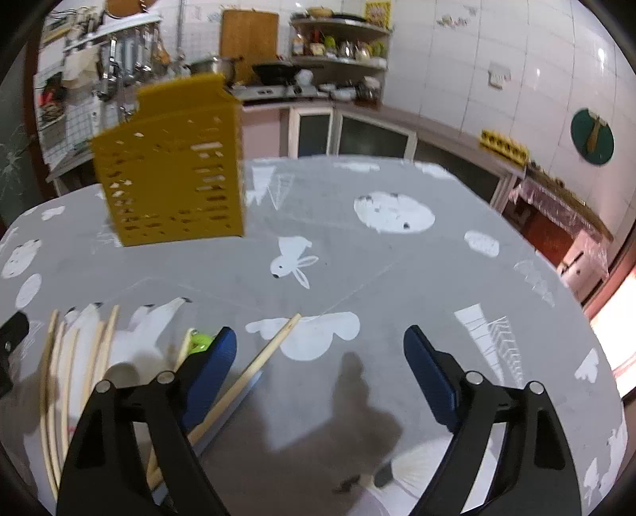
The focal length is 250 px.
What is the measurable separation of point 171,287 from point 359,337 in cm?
15.7

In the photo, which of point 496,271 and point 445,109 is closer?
point 496,271

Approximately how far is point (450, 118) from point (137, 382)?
1839mm

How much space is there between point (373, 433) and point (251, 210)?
249 mm

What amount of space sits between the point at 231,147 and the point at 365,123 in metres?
1.247

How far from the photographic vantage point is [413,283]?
8.20 inches

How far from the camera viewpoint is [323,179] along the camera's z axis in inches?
13.30

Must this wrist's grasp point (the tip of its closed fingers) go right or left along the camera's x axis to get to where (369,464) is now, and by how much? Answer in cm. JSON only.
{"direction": "right", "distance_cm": 2.7}

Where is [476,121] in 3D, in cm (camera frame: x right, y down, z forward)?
(101.1, -89.1, 113.6)

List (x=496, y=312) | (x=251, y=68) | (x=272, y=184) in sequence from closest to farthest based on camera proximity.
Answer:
1. (x=496, y=312)
2. (x=272, y=184)
3. (x=251, y=68)

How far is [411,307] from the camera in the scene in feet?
0.619

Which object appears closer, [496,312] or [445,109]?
[496,312]

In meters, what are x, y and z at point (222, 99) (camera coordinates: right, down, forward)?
(-0.103, -0.172, 0.204)

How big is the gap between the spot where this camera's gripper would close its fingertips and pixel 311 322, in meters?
0.044

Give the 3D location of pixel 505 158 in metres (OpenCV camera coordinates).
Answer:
(0.933, -0.513, 0.879)

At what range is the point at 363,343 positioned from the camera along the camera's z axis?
0.163m

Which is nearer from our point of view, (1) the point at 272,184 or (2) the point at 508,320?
(2) the point at 508,320

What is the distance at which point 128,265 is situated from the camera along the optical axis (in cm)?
19.1

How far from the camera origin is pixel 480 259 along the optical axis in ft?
0.797

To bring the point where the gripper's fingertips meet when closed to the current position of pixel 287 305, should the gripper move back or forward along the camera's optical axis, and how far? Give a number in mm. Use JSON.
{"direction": "forward", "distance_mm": 52}

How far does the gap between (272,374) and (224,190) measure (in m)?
0.160

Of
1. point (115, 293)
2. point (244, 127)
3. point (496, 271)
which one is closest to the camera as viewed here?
point (115, 293)

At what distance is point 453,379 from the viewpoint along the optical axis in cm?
6.8

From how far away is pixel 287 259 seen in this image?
218 mm

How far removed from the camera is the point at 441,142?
923mm

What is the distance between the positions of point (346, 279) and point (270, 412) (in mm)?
122

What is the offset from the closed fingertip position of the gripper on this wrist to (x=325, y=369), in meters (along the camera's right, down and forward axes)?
(0.003, 0.033, 0.017)
